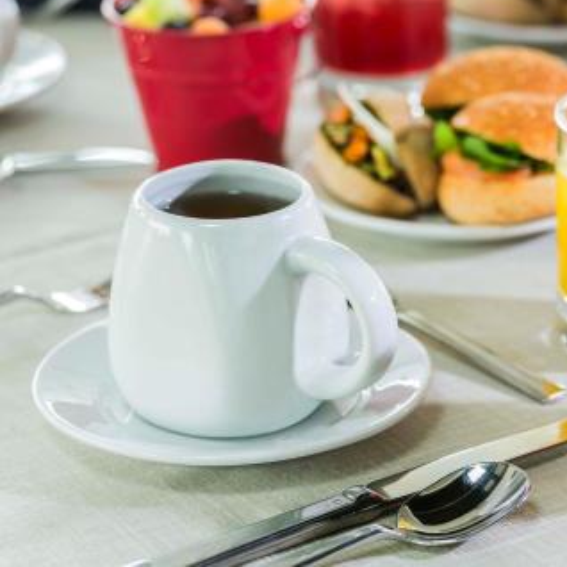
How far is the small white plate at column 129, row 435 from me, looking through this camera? 0.889m
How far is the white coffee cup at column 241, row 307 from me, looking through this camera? 0.873m
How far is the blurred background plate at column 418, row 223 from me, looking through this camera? 1.102m
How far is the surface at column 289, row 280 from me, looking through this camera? 0.878m
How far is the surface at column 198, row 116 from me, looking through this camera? 1.180m
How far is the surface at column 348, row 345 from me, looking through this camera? 0.912m
